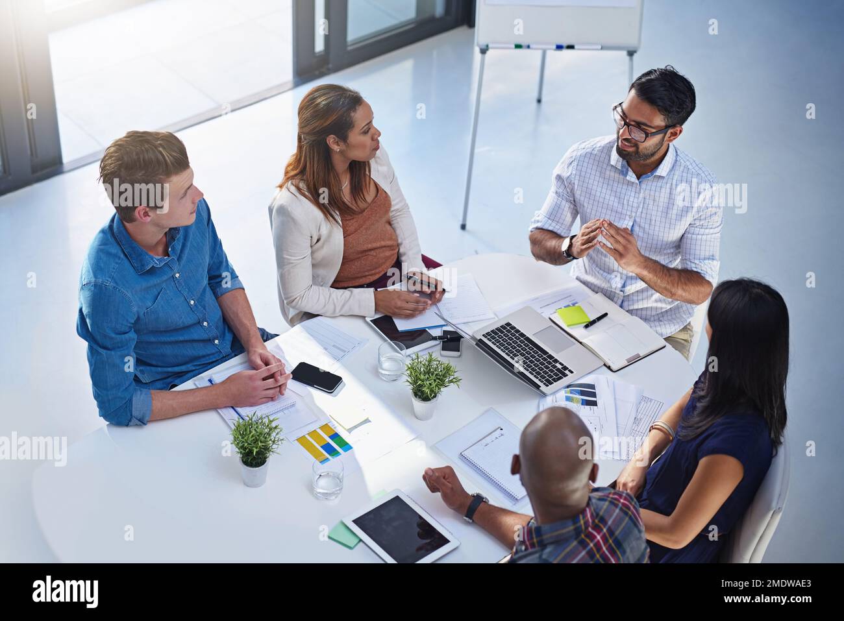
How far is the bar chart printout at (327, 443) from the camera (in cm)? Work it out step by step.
Endpoints: (295, 439), (352, 447)
Actual span ≈ 15.5 cm
Apparent span = √((352 − 295)² + (447 − 439)²) = 58 px
Focal length ≈ 910 px
Depth = focal length × actual span / apparent span = 910 × 15.5 / 58 = 243.2 cm
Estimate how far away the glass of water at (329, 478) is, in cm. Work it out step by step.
Endpoints: (328, 461), (328, 500)
Actual span ≈ 10.1 cm
Apparent span = 500 − 461 = 39 px
Depth = focal length × actual span / apparent span = 910 × 10.1 / 39 = 235.7 cm
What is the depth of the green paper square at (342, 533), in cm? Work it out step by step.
Endpoints: (332, 527), (354, 548)
Actual span ≈ 7.4 cm
Apparent span = √((354 − 332)² + (548 − 527)²) = 30 px
Depth = focal length × actual span / apparent span = 910 × 7.4 / 30 = 224.5 cm
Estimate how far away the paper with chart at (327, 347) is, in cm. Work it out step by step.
Endpoints: (281, 343), (364, 343)
Actual span ≈ 25.6 cm
Apparent span = 364 − 281 = 83 px
Depth = focal length × actual span / apparent span = 910 × 25.6 / 83 = 280.7 cm
